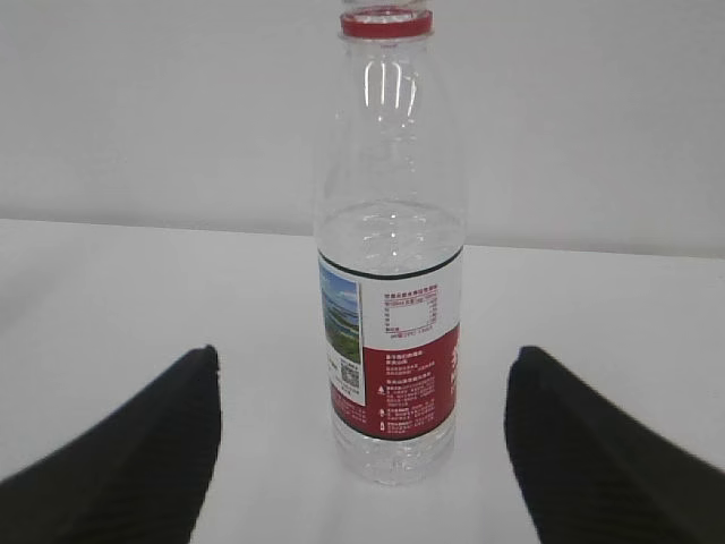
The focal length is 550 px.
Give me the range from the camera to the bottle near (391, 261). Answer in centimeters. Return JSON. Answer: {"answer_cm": 20.7}
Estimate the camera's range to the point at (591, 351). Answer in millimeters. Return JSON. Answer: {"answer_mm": 354}
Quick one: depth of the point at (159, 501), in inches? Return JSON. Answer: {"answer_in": 3.3}
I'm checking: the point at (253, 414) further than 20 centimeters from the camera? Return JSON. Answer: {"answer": true}
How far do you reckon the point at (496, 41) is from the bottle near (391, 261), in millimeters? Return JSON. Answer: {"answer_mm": 251}
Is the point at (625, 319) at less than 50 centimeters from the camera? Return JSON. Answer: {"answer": true}
